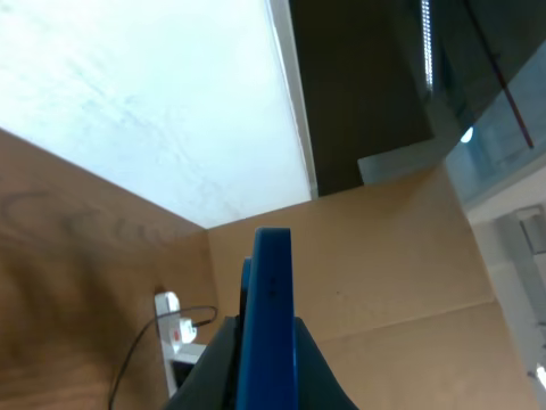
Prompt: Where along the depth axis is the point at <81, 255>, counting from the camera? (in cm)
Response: 54.6

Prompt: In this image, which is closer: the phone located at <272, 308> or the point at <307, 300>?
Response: phone located at <272, 308>

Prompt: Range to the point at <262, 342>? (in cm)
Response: 7.1

